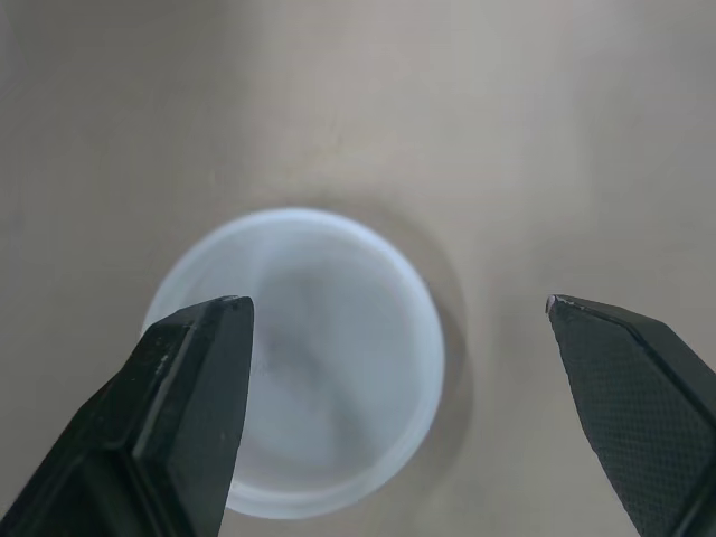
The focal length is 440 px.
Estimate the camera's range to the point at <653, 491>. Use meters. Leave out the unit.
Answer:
0.067
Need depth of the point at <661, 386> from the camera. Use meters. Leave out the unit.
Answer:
0.065
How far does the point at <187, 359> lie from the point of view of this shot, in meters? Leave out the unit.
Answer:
0.066
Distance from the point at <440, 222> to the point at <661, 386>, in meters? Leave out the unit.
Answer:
0.061
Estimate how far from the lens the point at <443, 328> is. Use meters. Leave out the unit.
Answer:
0.106
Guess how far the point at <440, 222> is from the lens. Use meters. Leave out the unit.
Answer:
0.112
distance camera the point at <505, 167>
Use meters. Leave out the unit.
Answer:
0.116
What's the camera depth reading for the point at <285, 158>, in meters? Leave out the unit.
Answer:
0.118
